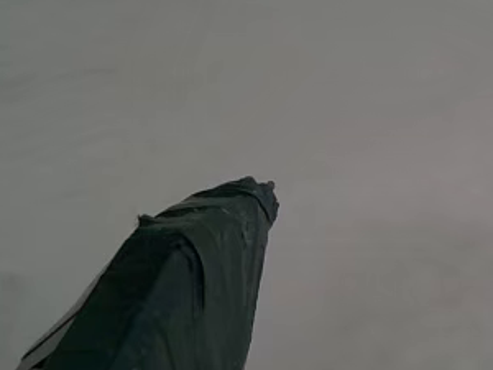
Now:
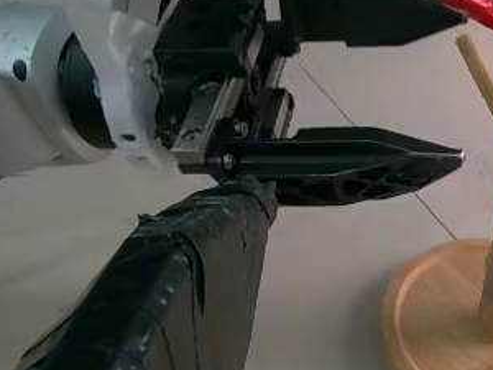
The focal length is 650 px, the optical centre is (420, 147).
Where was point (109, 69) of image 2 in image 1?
out of view
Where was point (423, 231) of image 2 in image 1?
out of view
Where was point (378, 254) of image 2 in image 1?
out of view
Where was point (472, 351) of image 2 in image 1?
out of view
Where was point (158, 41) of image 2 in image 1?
out of view
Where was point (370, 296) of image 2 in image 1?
out of view
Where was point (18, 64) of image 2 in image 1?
out of view
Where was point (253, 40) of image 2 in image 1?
out of view
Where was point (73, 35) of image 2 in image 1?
out of view
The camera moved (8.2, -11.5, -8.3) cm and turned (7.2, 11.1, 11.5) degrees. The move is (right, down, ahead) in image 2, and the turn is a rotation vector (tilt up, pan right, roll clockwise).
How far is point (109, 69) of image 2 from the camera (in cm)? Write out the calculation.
In image 1: out of view, so can't triangulate
Depth by eye ≈ 20.8 cm
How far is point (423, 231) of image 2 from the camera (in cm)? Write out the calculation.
In image 1: out of view, so can't triangulate
Depth by eye ≈ 41.5 cm
